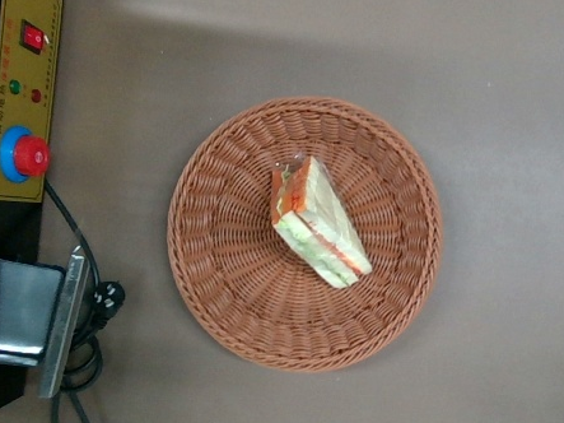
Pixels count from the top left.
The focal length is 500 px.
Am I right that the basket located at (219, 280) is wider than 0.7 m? no
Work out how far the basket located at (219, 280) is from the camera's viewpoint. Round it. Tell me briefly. The depth of the basket located at (219, 280) is 0.56 m.
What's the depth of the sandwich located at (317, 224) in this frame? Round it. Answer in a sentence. From the look of it, the sandwich located at (317, 224) is 0.46 m from the camera.
